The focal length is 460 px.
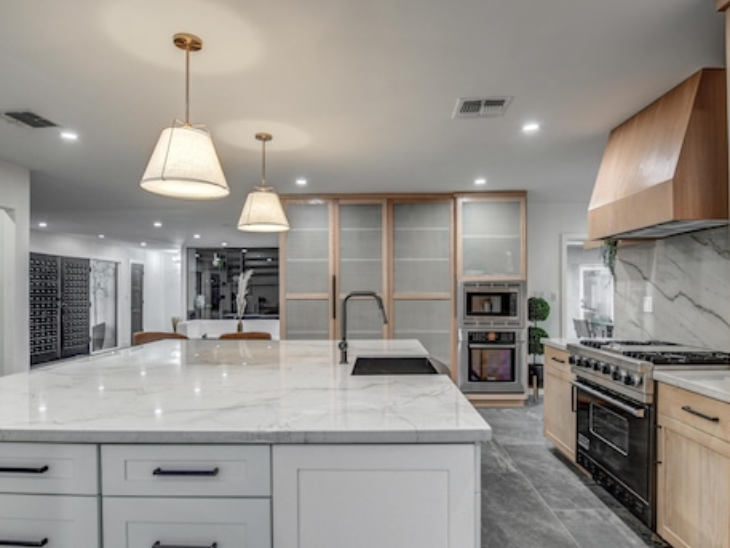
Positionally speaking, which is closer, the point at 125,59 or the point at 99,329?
the point at 125,59

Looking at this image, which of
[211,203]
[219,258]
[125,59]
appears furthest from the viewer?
[219,258]

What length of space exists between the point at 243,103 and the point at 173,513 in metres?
2.34

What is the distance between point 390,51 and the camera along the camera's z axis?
2235mm

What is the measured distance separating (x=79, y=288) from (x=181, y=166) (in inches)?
353

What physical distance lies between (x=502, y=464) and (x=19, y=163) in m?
4.90

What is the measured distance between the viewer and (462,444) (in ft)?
3.91

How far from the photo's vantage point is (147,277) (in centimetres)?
1174

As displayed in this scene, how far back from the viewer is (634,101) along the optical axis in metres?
2.70

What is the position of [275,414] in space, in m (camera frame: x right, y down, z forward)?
(-0.26, 0.42, 1.35)

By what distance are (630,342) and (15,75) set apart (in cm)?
399

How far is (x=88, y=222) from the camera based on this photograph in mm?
7593

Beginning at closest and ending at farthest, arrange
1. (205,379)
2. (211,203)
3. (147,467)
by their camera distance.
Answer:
(147,467) < (205,379) < (211,203)

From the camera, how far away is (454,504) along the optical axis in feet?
3.87

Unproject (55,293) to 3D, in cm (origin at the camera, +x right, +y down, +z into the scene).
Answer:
(-570, 37, 867)

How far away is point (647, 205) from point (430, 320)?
3.04 meters

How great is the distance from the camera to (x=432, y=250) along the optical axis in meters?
5.27

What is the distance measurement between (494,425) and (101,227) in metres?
7.32

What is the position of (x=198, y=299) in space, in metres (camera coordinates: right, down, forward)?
(-3.80, 0.61, 10.66)

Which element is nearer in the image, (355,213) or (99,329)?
(355,213)

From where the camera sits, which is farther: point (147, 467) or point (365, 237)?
point (365, 237)

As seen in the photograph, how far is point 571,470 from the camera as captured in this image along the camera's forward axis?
122 inches

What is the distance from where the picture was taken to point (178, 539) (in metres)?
1.22
